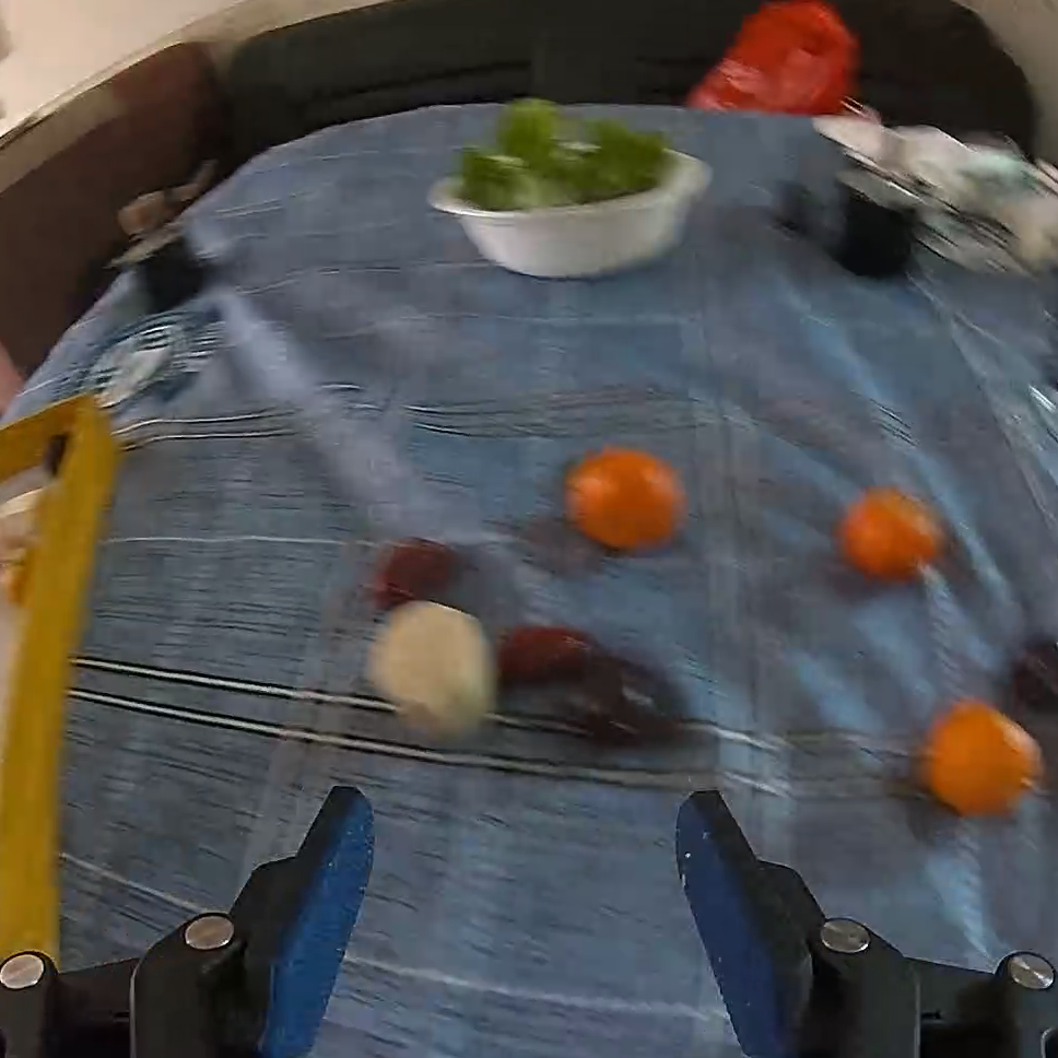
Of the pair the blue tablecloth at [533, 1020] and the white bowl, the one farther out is the white bowl.
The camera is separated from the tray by 0.288 meters.
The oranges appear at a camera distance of 0.234 meters.
